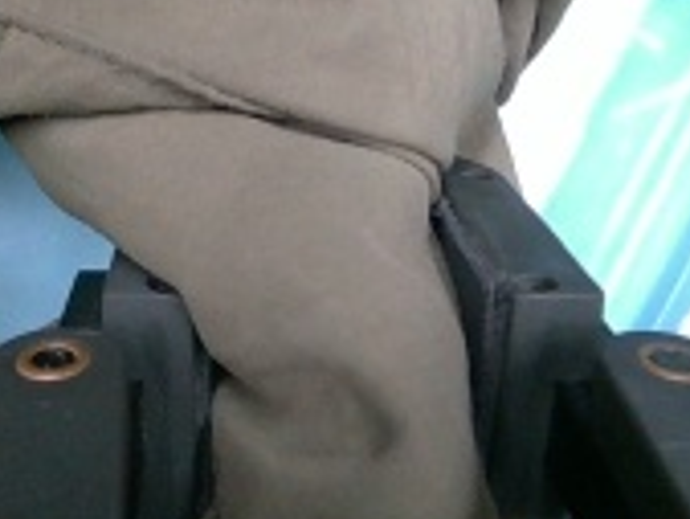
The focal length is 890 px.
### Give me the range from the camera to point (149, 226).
About 8.5 centimeters from the camera.

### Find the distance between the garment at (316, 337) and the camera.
Roughly 8.0 centimeters from the viewpoint.

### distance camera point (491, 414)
8.5 centimeters or so.

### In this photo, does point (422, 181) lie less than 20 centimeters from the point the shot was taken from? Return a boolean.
True

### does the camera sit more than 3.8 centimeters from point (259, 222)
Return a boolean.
True

